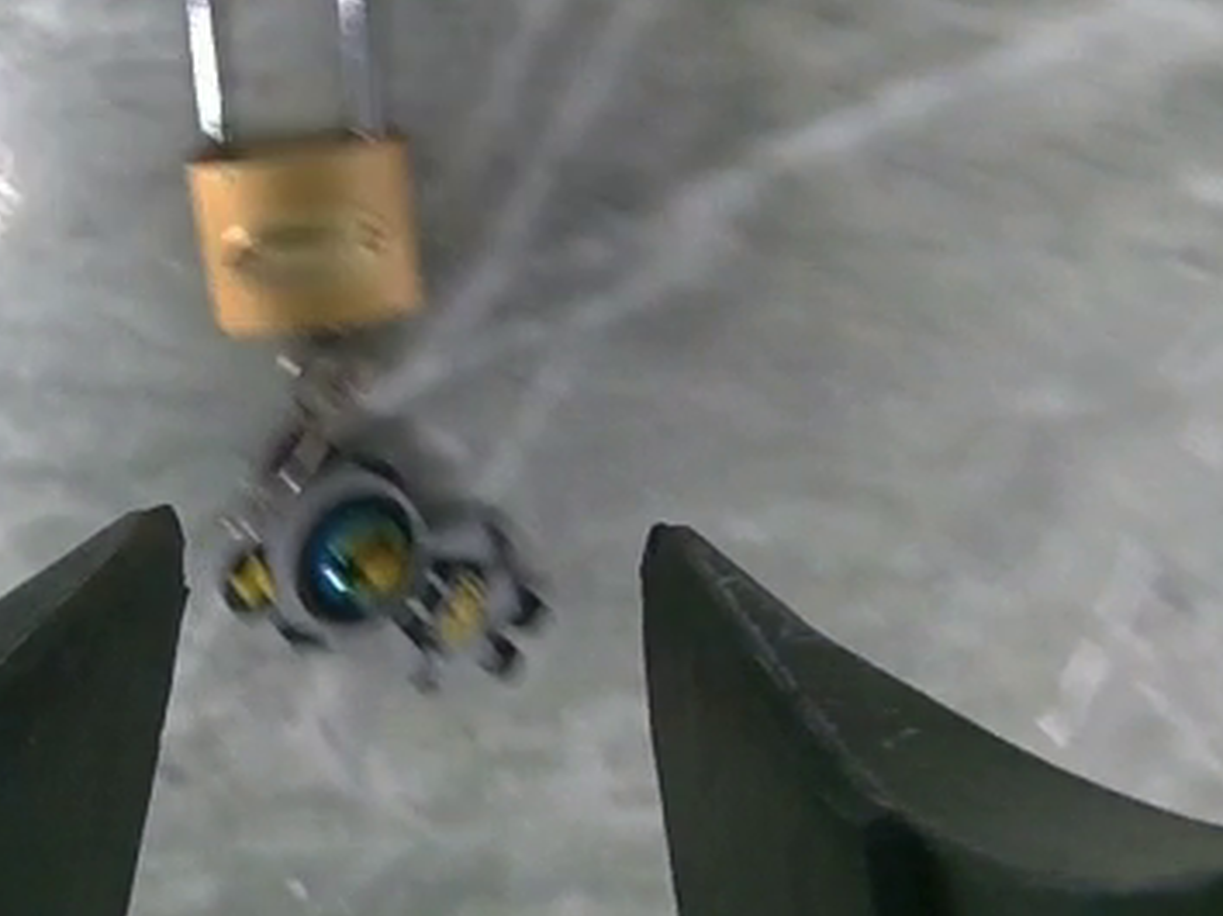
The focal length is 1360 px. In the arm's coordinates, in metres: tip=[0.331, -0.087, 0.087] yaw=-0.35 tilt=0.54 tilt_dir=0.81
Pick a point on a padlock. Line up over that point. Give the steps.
Padlock: at (305, 222)
Spot straight below the gripper: (330, 337)
Error right in the image: about -0.005 m
Error up in the image: about 0.022 m
Image right, in the arm's axes = (cos(yaw), sin(yaw)) = (cos(-0.35), sin(-0.35)) = (0.939, -0.343)
Image up, in the arm's axes = (-sin(yaw), cos(yaw)) = (0.343, 0.939)
Move = error right * image right + error up * image up = -0.005 * (0.939, -0.343) + 0.022 * (0.343, 0.939) = (0.003, 0.022) m
New position = tip + move = (0.331, -0.087) + (0.003, 0.022) = (0.334, -0.065) m
Length of the move = sqrt(0.003^2 + 0.022^2) = 0.022 m
Lined up already (within 0.02 m)? 0.022 >= 0.02, so no
